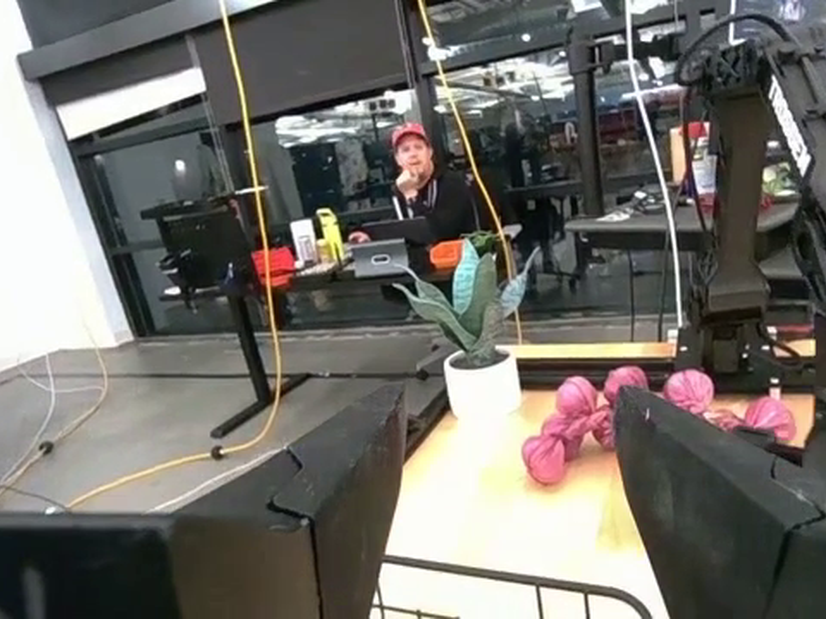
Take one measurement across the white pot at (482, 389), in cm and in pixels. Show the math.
Physical span ≈ 10.8 cm
Opposite edges: (446, 385), (518, 385)
Span in pixels = 518 - 446 = 72 px
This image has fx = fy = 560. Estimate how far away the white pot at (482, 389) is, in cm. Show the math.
Depth = focal length × physical span / span in pixels = 560 × 10.8 / 72 = 84.0 cm
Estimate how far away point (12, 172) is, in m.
4.569
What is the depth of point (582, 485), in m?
0.620
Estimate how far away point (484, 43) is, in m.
3.686
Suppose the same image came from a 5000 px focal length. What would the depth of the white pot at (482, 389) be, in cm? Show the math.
Depth = focal length × physical span / span in pixels = 5000 × 10.8 / 72 = 750.0 cm
